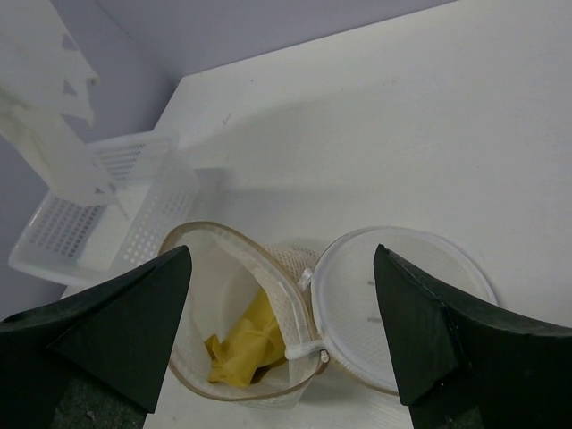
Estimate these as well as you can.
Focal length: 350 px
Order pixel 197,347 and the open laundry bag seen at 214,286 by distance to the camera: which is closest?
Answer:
pixel 197,347
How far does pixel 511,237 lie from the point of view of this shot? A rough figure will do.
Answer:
~328 millimeters
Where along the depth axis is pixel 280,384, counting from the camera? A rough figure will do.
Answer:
~287 millimeters
